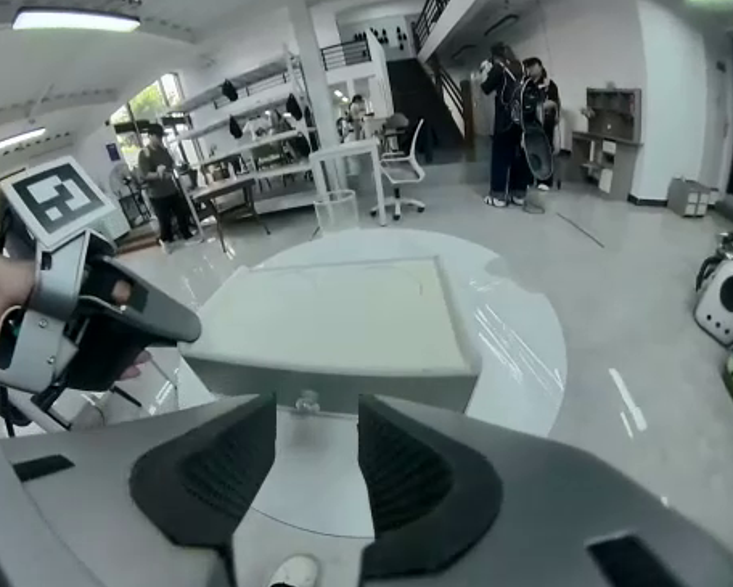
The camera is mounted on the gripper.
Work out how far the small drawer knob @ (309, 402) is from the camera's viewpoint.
approximately 18.0 centimeters

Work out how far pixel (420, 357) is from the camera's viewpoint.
approximately 16.2 centimeters

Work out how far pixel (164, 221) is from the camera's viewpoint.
approximately 269.1 centimeters

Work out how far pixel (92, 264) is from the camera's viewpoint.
approximately 10.7 centimeters

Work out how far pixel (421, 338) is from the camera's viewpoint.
approximately 17.7 centimeters

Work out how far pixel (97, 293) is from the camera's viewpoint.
approximately 11.1 centimeters

